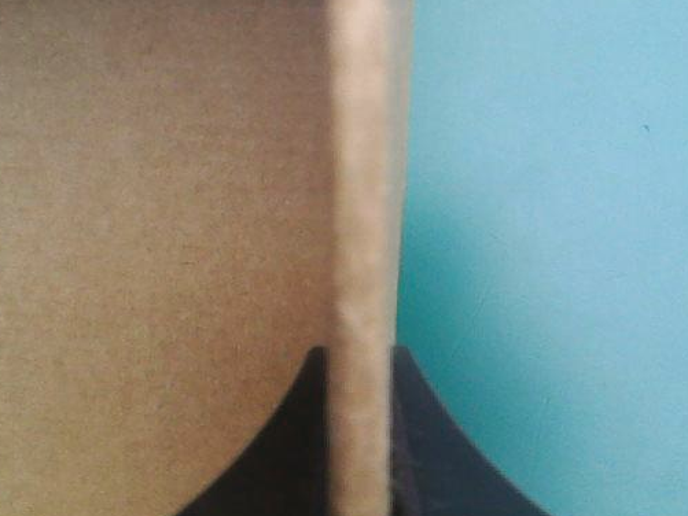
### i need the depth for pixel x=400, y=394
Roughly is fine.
10 centimetres.

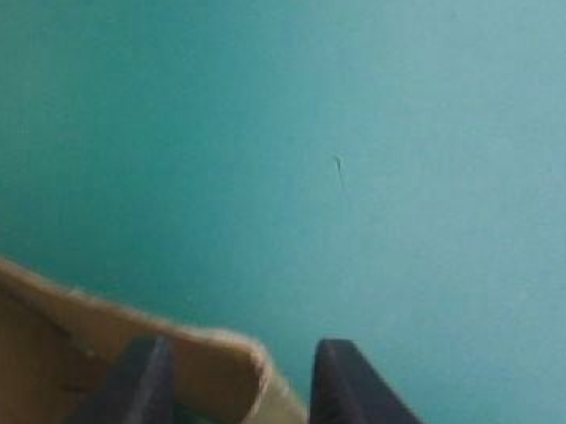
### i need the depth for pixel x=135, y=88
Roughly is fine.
40 centimetres.

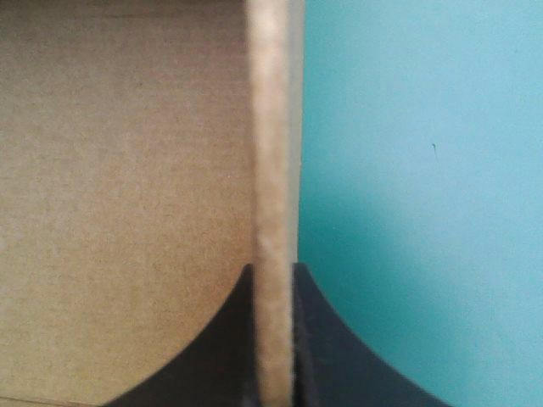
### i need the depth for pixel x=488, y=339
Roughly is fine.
27 centimetres.

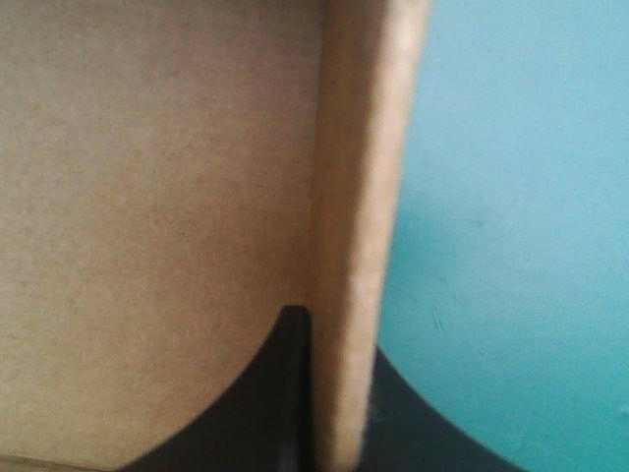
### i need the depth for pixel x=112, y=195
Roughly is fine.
15 centimetres.

